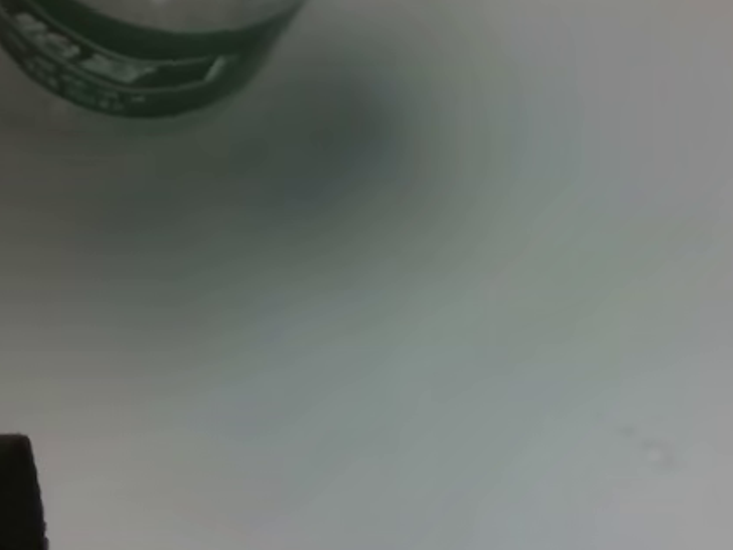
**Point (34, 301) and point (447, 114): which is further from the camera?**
It's point (447, 114).

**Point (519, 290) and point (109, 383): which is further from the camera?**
It's point (519, 290).

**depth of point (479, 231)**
Close to 27.0 cm.

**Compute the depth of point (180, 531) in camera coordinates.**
23.5 cm.

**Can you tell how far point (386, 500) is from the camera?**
I'd say 25.2 cm.

